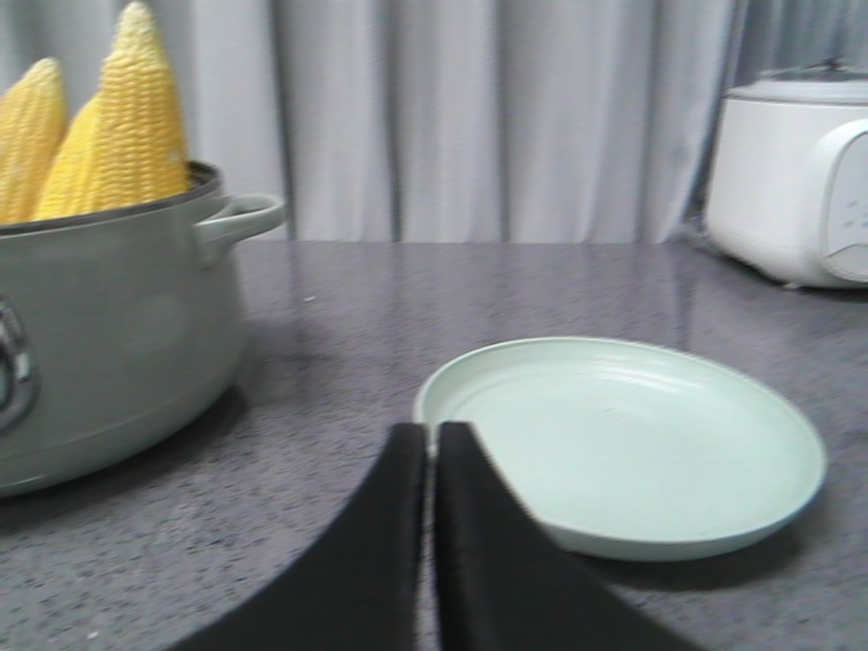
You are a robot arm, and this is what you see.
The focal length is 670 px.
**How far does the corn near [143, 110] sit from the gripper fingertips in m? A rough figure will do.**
0.32 meters

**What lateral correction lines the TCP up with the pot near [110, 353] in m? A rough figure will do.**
0.14 meters to the left

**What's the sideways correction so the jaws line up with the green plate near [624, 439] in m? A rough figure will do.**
0.10 meters to the right

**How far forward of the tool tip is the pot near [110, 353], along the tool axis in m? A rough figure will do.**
0.18 meters

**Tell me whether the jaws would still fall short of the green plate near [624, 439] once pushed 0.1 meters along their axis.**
yes

